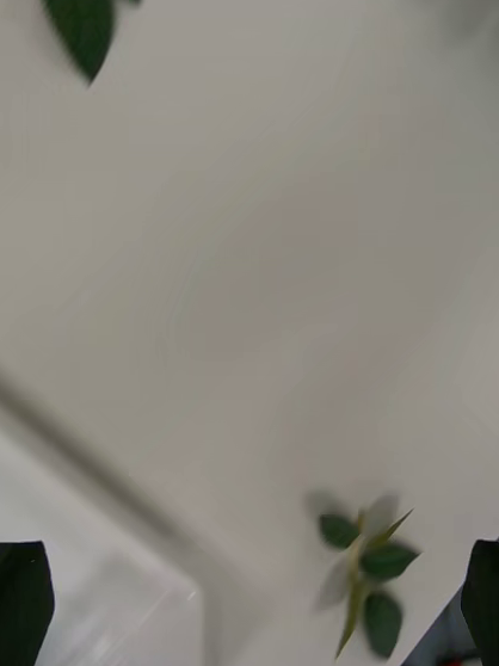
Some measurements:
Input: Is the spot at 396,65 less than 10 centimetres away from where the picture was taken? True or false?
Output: false
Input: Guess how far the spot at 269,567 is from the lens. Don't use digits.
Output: thirty-seven centimetres
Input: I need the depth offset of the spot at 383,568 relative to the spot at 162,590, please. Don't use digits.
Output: six centimetres
